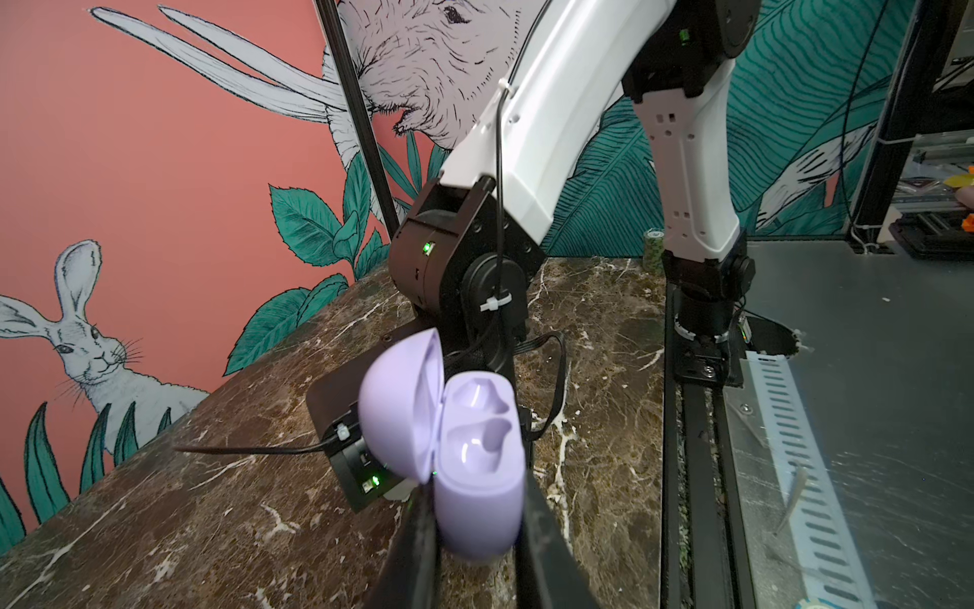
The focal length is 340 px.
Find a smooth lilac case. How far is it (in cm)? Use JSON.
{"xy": [478, 489], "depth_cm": 6.7}
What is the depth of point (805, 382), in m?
0.39
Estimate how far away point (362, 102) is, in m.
0.92
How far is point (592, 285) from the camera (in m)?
0.65
